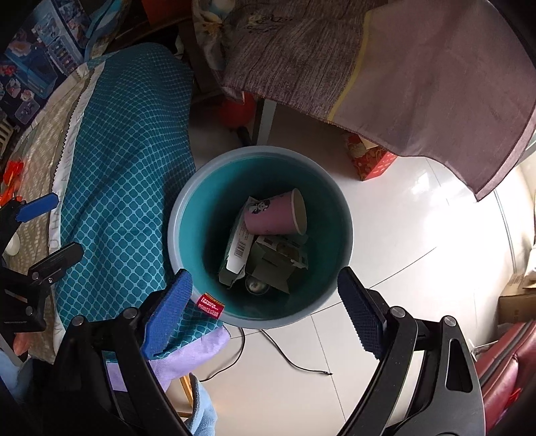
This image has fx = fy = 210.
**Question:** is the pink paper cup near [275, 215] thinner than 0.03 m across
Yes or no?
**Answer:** No

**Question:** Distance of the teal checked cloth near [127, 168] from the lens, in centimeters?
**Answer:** 22.5 cm

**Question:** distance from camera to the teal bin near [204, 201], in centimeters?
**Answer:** 30.4 cm

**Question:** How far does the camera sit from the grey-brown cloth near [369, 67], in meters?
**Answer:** 0.262 m

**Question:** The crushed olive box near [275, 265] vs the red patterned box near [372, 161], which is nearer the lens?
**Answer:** The crushed olive box

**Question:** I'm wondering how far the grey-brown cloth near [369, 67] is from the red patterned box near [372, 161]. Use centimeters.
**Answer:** 39.3 cm

